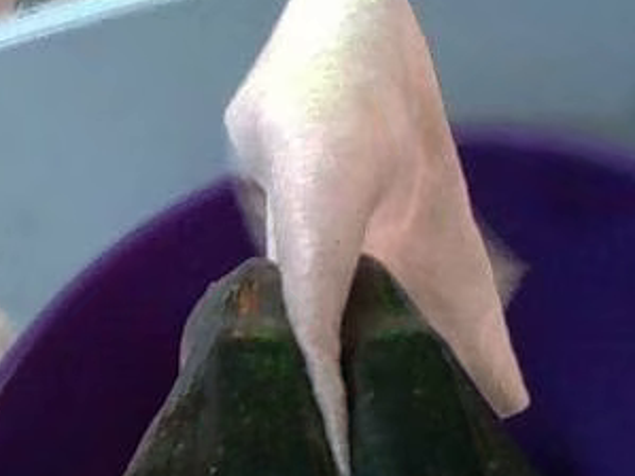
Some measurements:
Let me know the depth of point (309, 196). (Unit: inches) Answer in JSON.
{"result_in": 3}
What is the depth value of point (9, 355)? (Unit: inches) Answer in JSON.
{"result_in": 11}
Given point (336, 443) and point (126, 249), return the one closer to the camera. Answer in JSON.
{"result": "point (336, 443)"}
If I drew a straight line from point (309, 196) to point (461, 298), how long would it be? (Unit: inches) Answer in JSON.
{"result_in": 2}
What's farther from the viewpoint: point (52, 122) or point (461, 298)? Answer in JSON.
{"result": "point (52, 122)"}
What is the Euclidean distance between point (52, 122) and point (336, 443)? (Unit: inches) Answer in JSON.
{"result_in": 12}
Looking at this photo, what's the depth of point (24, 447)? (Unit: inches) Answer in JSON.
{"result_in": 11}
